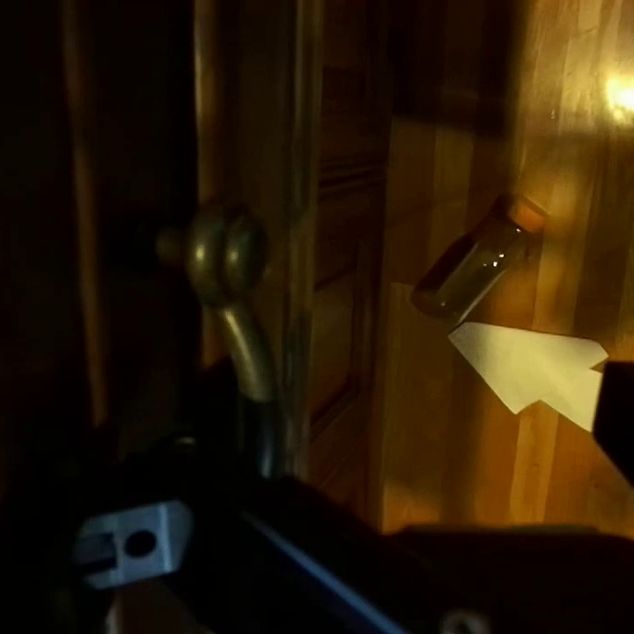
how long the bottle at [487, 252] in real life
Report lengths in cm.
21.0 cm

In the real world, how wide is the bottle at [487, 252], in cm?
8.0 cm

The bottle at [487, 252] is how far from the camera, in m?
0.875 m

